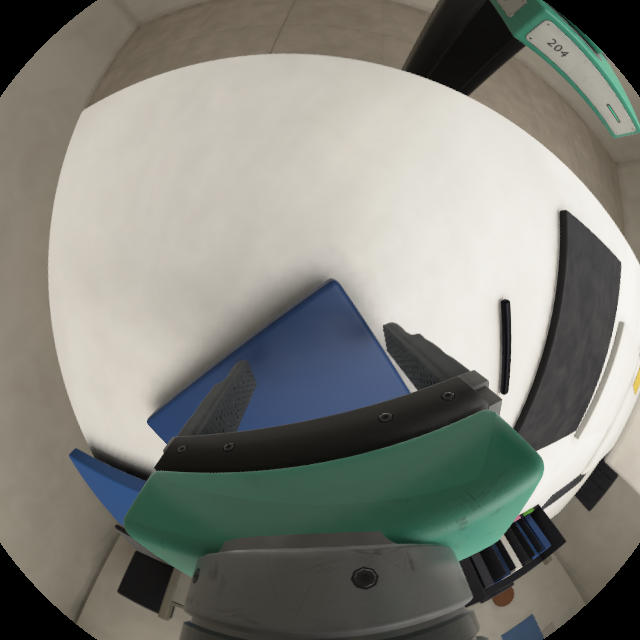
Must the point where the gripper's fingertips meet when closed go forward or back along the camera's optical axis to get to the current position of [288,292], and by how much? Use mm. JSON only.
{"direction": "forward", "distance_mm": 51}

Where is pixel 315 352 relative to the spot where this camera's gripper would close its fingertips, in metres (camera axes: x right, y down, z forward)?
(-0.002, 0.000, 0.026)

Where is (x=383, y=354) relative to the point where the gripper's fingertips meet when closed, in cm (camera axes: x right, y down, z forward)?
(6.2, 0.3, 3.0)

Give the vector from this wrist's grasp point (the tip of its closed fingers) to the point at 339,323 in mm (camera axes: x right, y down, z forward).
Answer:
(19, -26, 21)

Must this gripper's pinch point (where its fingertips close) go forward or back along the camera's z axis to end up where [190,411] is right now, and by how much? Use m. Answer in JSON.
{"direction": "forward", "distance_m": 0.039}

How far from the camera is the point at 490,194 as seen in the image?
211 mm

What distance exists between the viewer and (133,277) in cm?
22.2

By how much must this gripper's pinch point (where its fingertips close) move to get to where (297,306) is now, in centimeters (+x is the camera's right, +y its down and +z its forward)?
(-1.7, -4.1, 1.9)

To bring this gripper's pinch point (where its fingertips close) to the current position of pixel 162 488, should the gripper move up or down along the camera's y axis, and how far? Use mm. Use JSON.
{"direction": "down", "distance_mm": 21}

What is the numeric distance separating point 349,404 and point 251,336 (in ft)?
0.386

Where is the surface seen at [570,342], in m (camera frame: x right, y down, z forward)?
(0.445, 0.040, 0.245)

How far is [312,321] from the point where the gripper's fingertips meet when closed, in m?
0.034

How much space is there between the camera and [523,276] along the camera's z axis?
0.237 meters

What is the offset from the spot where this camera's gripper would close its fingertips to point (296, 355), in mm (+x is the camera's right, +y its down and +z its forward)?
(-19, 3, 26)

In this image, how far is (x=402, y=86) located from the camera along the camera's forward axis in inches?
6.94

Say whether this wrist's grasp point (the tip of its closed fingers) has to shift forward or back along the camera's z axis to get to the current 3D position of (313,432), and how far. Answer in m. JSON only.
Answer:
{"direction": "back", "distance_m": 0.118}

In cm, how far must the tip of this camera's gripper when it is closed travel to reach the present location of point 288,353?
3.7

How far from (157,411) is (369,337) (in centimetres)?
26.5

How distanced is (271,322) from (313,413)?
0.330 ft

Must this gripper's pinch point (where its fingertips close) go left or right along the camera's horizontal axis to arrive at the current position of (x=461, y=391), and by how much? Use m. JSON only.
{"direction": "right", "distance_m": 0.046}
